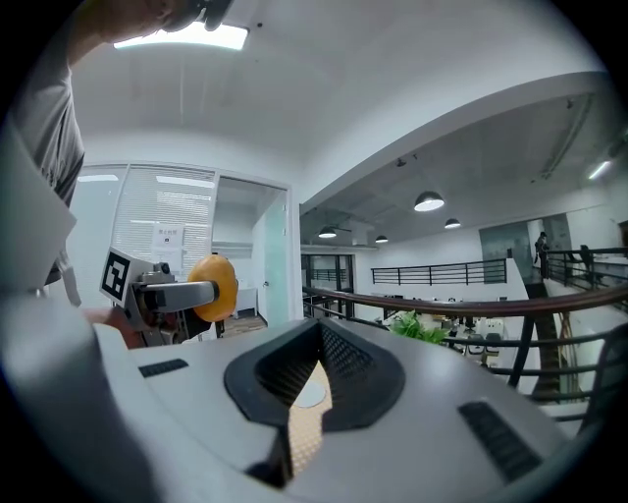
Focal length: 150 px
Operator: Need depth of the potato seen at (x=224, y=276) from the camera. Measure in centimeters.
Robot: ~16.6 centimeters
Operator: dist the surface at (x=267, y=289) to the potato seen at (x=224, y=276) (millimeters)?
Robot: ~2540 millimeters
